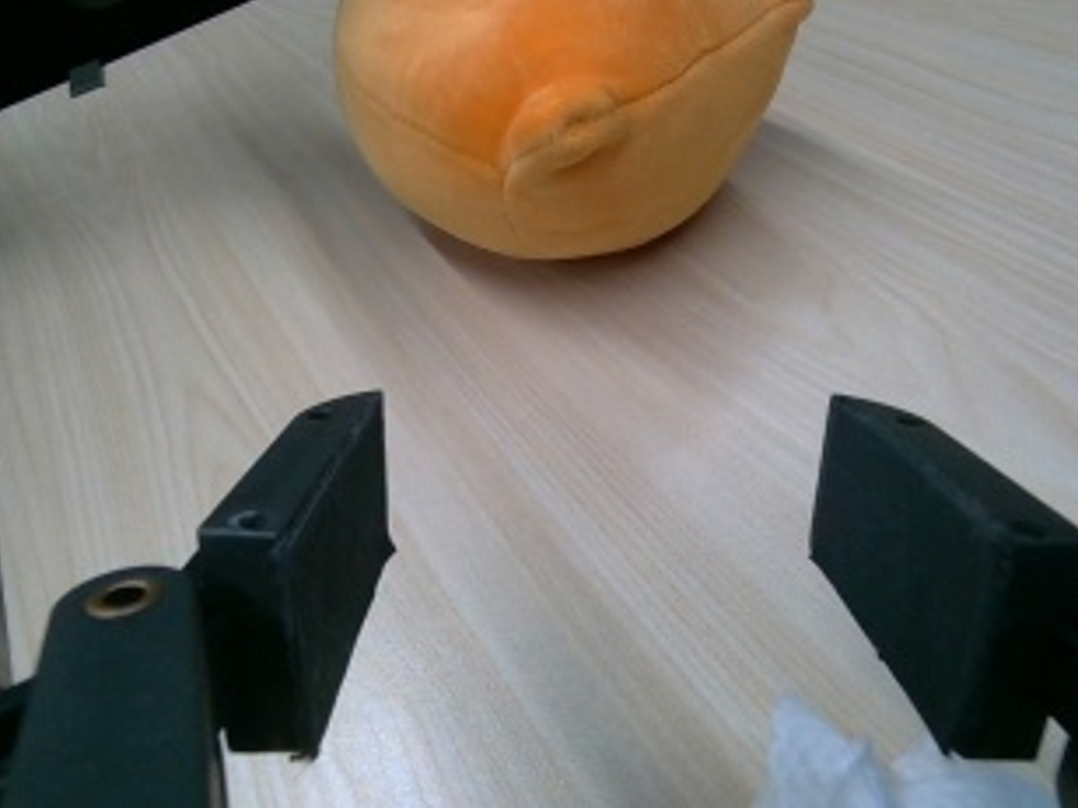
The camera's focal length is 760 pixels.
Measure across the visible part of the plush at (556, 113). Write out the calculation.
True size ≈ 12.3 cm
Endpoints: (344, 113), (761, 113)
Apparent size = 761 − 344 = 417 px
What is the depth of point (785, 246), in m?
0.244
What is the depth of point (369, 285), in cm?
27.6
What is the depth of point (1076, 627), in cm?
6.8
